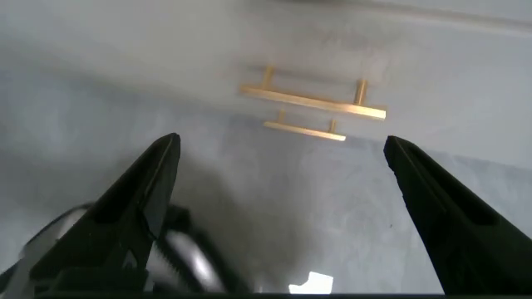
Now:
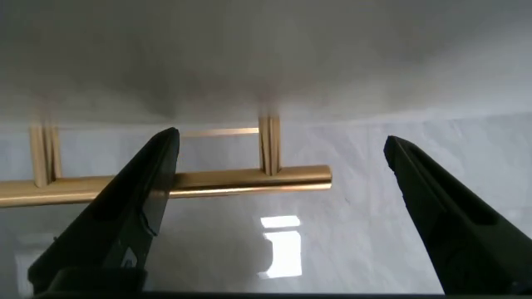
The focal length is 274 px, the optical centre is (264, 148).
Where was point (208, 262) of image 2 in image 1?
[263, 241]
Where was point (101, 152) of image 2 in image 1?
[213, 135]
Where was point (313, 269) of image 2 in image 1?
[347, 277]
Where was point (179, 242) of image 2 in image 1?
[246, 218]
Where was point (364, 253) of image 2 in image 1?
[396, 278]
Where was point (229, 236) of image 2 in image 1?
[285, 225]
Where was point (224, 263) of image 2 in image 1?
[274, 246]
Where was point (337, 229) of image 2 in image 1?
[377, 249]
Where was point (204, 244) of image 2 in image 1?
[264, 226]
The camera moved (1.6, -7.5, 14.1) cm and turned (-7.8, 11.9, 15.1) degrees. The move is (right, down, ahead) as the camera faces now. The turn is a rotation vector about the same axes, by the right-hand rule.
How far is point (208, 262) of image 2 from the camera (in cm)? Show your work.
In image 1: (263, 241)
Lens distortion: small
Corrected for the turn = (263, 241) rotated by (7.8, -11.9, -15.1) degrees = (226, 207)
Disparity in y = 207 − 262 = -55 px
Pixels from centre = 207 − 148 = 59 px
Depth = (focal length × move down − pixels from centre × move ahead) / disparity = (274 × (-7.5) − 59 × 14.1) / (-55) = (-2055 − 831.9) / (-55) = -2886.9 / (-55) = 52.5 cm
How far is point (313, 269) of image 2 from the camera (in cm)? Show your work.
In image 1: (347, 277)
Lens distortion: small
Corrected for the turn = (347, 277) rotated by (7.8, -11.9, -15.1) degrees = (309, 213)
Disparity in y = 213 − 269 = -56 px
Pixels from centre = 213 − 148 = 65 px
Depth = (focal length × move down − pixels from centre × move ahead) / disparity = (274 × (-7.5) − 65 × 14.1) / (-56) = (-2055 − 916.5) / (-56) = -2971.5 / (-56) = 53.1 cm
